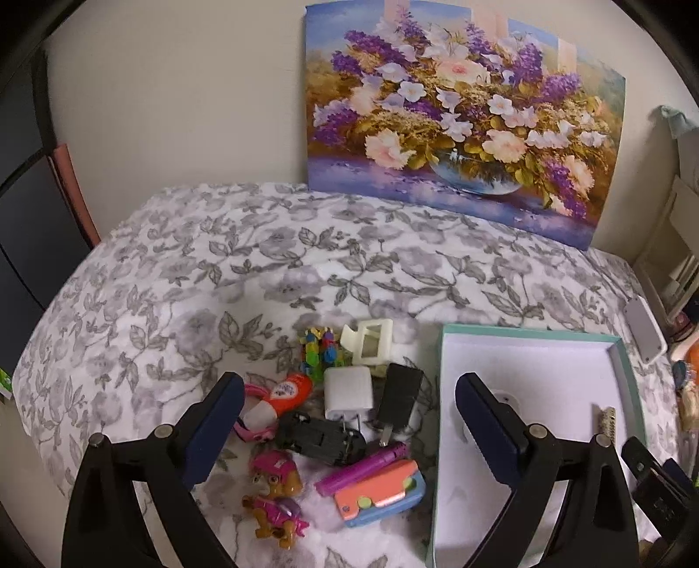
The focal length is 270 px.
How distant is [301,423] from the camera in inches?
7.58

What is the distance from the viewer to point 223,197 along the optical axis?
1.652 feet

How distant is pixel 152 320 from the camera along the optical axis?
11.42 inches

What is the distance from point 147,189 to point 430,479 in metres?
0.99

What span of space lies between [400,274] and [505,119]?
0.32 metres

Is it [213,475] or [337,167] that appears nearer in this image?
[213,475]

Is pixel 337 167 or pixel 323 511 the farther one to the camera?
pixel 337 167

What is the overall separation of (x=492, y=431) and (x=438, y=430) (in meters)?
0.13

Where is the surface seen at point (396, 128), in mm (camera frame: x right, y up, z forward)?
(80, 286, 375)

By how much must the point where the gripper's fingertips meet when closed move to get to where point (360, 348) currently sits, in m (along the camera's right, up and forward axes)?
(0.011, -0.009, 0.115)

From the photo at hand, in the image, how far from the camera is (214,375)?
0.25m

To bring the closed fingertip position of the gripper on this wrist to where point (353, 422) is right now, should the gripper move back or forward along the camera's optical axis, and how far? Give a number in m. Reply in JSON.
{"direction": "forward", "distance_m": 0.082}

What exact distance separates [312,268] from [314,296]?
0.123ft

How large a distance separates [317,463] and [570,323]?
0.36m

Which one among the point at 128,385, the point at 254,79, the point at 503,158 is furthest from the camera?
the point at 254,79

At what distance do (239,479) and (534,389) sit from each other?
0.30 metres

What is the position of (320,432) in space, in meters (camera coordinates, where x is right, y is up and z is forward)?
(-0.022, -0.104, 0.193)

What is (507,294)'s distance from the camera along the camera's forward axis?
0.31 meters

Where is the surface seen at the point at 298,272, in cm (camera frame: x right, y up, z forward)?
(-6.2, 3.4, 32.7)

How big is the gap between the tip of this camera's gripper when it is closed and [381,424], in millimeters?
95

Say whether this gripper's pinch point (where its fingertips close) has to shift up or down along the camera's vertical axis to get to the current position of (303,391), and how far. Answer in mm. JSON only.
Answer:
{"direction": "down", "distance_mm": 44}

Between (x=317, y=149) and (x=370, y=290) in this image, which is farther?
(x=317, y=149)

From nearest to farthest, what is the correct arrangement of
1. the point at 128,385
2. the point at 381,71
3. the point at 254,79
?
the point at 128,385 < the point at 381,71 < the point at 254,79

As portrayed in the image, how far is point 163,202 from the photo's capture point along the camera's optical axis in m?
0.53

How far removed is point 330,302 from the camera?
0.31 m

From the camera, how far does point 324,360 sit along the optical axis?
0.23 m

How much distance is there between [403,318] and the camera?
11.49 inches
